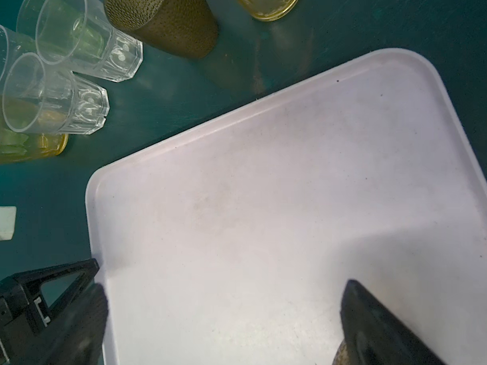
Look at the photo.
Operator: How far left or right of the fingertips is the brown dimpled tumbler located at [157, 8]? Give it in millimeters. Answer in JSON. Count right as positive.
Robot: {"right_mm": -49}
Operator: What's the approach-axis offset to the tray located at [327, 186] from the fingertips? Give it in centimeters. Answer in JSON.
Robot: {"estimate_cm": 13.2}
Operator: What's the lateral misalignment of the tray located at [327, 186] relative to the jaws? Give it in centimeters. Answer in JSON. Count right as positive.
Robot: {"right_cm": 9.4}
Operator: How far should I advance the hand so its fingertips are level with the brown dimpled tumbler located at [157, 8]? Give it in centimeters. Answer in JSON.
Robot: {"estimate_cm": 17.5}
